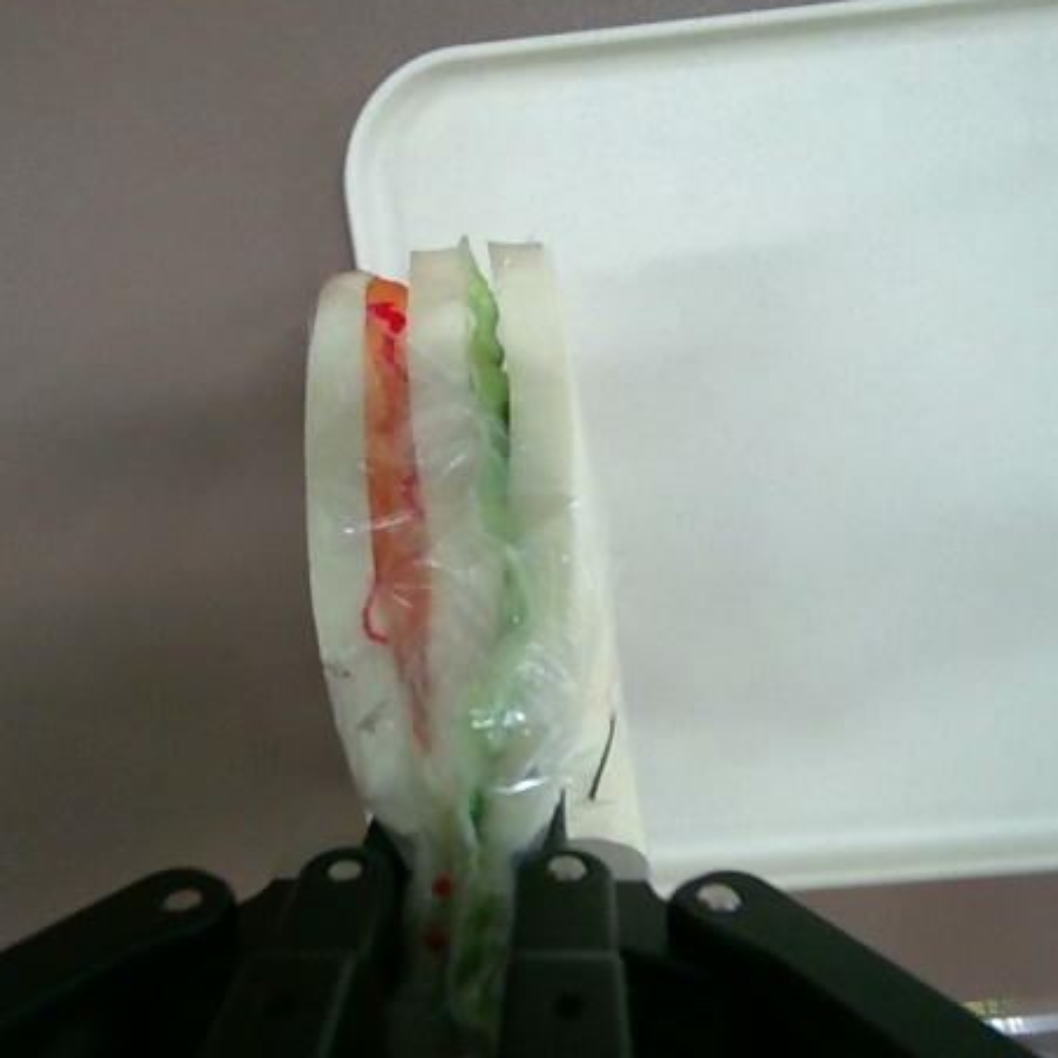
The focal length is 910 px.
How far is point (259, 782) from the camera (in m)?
0.310
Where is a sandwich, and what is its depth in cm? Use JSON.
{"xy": [449, 589], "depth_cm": 14.1}
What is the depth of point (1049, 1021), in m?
0.330
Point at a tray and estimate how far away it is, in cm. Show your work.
Position in the image: (920, 399)
Opposite edges: (815, 9), (879, 881)
Size in the image = sqrt((879 - 815)^2 + (881 - 9)^2) = 874 px
Physical size: about 27.4 cm
Distance = focal length * physical size / size in the image = 910 * 27.4 / 874 = 28.5 cm
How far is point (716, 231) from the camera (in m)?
0.252
